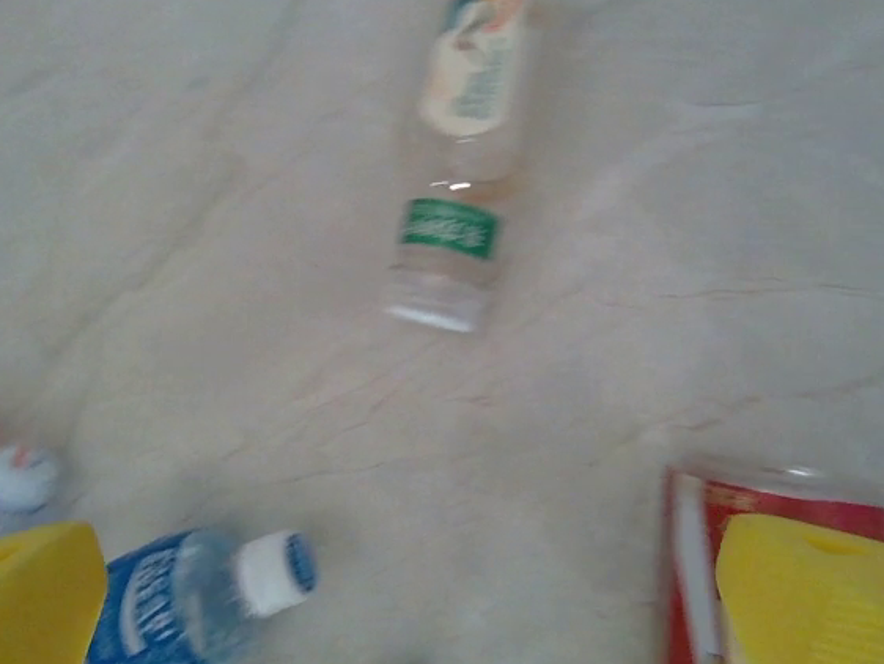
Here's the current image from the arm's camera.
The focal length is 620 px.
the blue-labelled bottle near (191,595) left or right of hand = left
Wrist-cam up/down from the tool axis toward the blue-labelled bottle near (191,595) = down
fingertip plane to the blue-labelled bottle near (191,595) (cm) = 10.6
